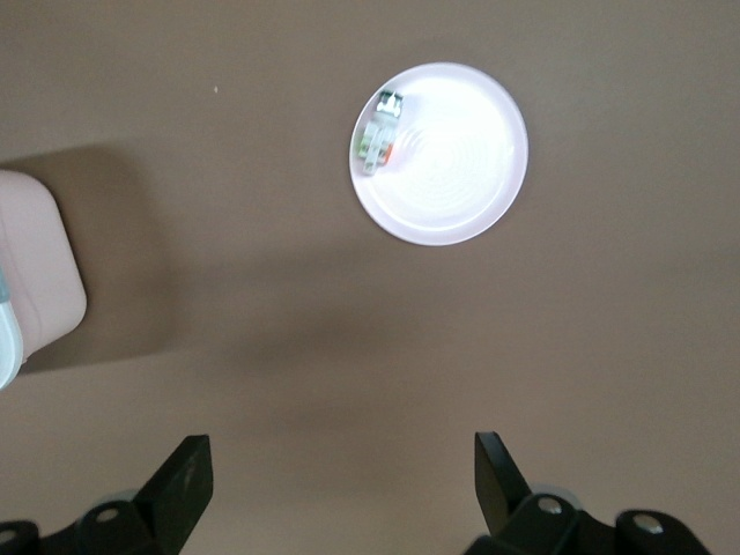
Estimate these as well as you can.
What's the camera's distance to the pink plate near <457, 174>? 486mm.
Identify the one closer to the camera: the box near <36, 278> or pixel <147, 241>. The box near <36, 278>.
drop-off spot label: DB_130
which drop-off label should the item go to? DB_130
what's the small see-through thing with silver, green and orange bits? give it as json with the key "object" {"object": "small clear plastic piece with a shiny metal end, maybe a connector"}
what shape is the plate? the plate is round.
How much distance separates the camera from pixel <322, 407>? 563mm.
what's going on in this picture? a robot's black gripper is over a brown surface with a pale round plate holding a small clear-and-silver part, and a pale pink container sits at the left edge.
